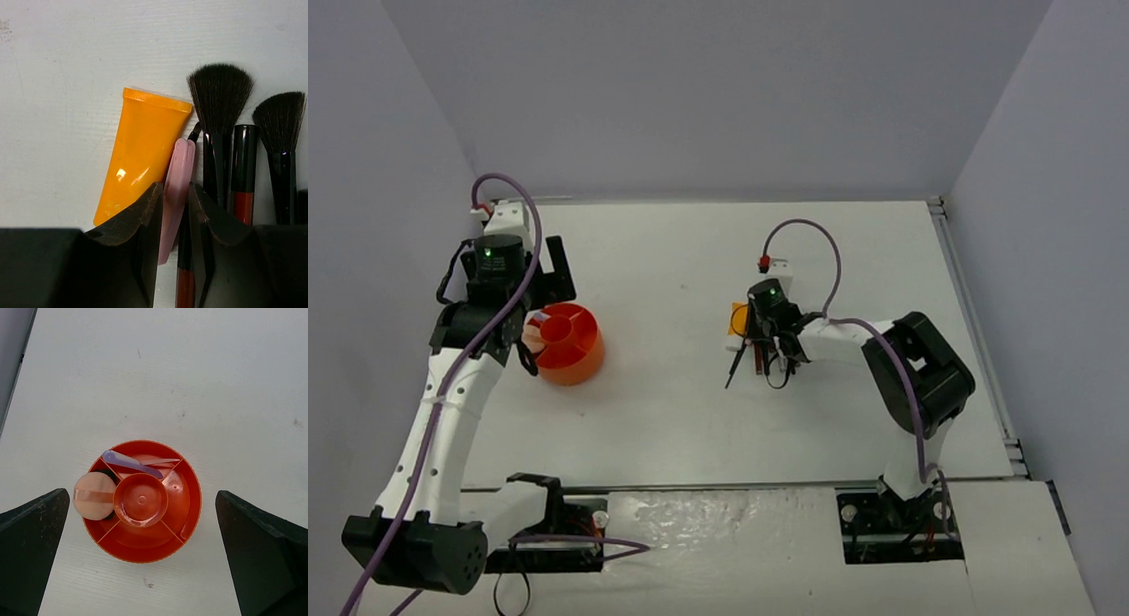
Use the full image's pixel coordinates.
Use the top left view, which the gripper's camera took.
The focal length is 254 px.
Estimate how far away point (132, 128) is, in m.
0.157
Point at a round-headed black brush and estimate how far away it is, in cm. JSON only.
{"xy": [220, 96], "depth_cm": 14.3}
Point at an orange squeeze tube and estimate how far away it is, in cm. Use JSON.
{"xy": [141, 151], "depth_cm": 15.4}
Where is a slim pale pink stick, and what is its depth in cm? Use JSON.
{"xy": [180, 170], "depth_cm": 14.4}
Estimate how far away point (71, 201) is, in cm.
17.9
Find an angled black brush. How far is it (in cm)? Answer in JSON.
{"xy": [281, 122], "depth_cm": 13.7}
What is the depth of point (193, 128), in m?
0.158
